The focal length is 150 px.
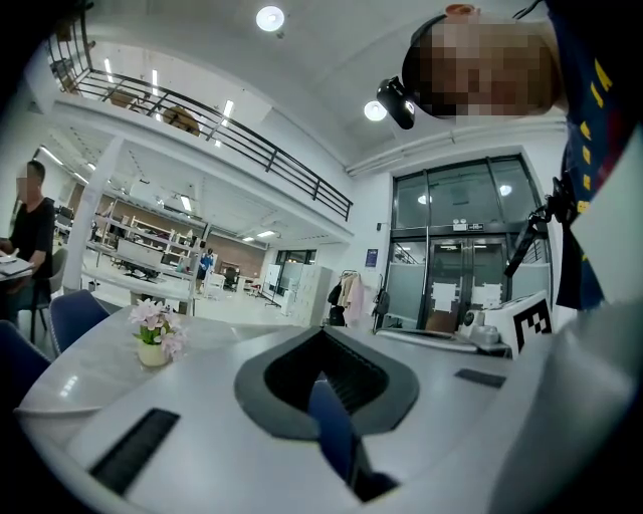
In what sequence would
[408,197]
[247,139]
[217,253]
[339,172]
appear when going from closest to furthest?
[247,139], [408,197], [339,172], [217,253]

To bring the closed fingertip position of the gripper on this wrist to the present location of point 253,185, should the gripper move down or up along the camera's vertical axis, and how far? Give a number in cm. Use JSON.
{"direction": "up", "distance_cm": 127.9}

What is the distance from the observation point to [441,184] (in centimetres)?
300.4

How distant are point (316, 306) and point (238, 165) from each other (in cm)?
369.8

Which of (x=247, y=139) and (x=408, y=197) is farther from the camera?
(x=408, y=197)

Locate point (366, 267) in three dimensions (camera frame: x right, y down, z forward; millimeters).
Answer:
(1114, 311, 3699)

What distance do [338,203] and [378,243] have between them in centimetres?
166.5

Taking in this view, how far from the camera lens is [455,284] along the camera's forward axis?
243.0cm

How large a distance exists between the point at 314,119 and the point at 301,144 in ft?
2.517

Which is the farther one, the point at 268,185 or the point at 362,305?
the point at 362,305

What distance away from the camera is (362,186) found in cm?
458.0

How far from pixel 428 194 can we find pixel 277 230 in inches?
176.56

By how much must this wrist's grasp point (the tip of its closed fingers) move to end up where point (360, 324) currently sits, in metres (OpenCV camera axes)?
(0.847, 1.494, 3.029)

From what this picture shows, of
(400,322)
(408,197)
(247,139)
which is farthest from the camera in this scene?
(408,197)

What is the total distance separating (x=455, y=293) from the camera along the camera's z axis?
2389mm

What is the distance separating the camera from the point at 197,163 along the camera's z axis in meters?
1.744

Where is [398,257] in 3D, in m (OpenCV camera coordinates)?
(1.875, 0.058, 3.480)

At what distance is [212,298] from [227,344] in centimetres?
472.8

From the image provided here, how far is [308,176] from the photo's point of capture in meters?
3.504

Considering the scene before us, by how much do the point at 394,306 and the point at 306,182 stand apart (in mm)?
3593

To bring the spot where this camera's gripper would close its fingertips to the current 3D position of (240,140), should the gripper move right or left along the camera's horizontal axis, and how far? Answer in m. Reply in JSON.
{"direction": "left", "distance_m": 1.598}

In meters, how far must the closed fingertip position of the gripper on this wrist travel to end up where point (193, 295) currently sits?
2.726

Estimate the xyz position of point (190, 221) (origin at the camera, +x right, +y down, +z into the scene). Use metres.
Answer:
(-2.044, -0.528, 1.910)

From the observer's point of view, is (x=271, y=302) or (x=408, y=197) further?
(x=271, y=302)

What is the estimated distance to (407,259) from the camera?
10.849 ft

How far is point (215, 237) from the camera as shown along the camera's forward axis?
5.048 meters

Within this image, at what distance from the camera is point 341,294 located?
3.356m
